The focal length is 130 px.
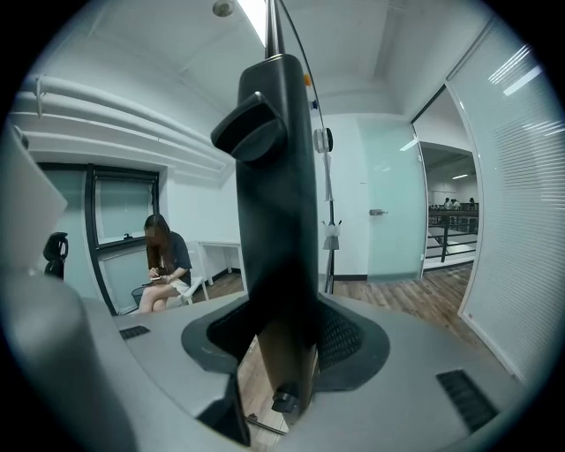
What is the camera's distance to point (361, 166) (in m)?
1.565

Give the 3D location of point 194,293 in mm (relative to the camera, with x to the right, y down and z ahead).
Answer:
(-1308, 1001, 1647)

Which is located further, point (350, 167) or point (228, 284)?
point (228, 284)

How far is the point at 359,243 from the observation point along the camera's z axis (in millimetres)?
1685

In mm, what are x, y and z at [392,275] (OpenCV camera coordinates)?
(1601, 730, 1567)

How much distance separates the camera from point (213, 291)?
5.814 ft

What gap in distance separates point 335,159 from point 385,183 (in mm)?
758

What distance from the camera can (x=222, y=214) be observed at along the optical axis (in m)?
2.347

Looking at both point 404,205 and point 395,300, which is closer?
point 395,300

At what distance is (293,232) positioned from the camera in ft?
0.228

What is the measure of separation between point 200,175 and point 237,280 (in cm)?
188.2

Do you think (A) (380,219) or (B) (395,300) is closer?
(B) (395,300)

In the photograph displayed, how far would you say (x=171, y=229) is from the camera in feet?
4.609

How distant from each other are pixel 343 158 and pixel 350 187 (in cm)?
41.8

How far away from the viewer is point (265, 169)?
0.066 meters

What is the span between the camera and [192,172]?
173.1 cm

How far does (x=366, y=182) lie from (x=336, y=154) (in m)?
0.566
